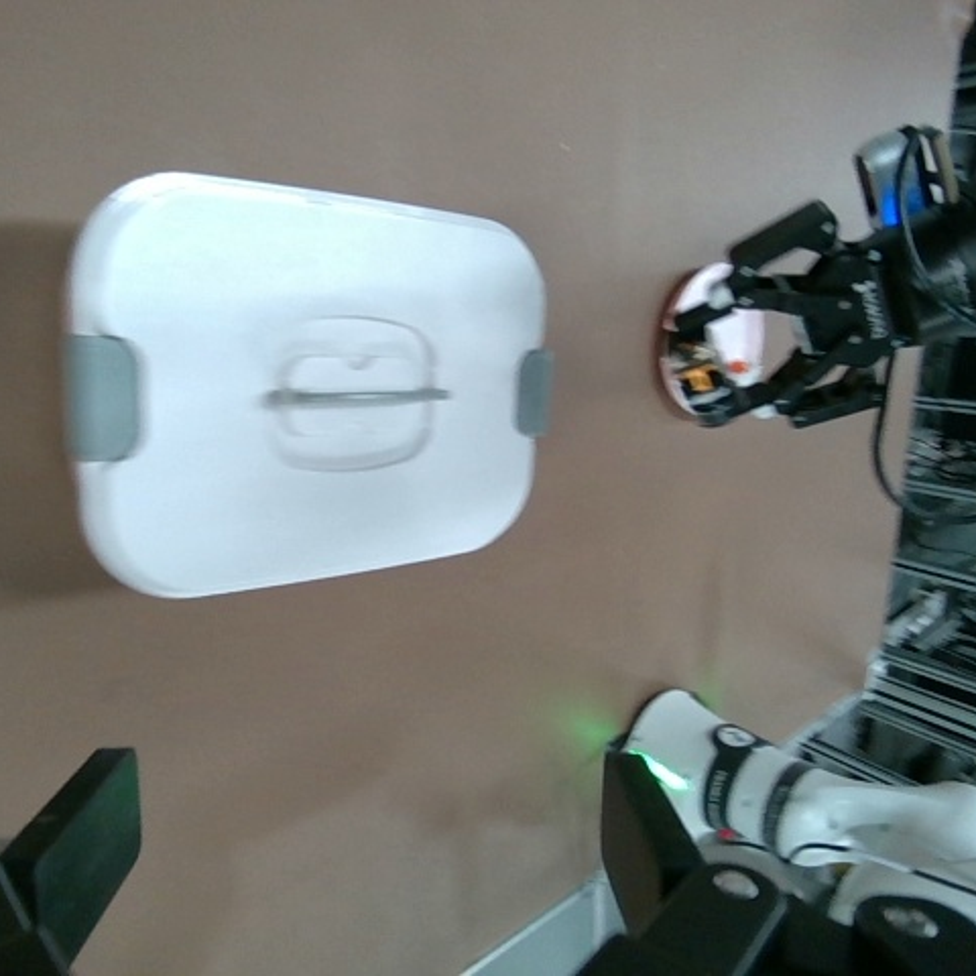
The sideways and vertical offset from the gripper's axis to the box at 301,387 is 62 mm to the left and 101 mm up.
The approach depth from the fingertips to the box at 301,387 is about 326 mm.
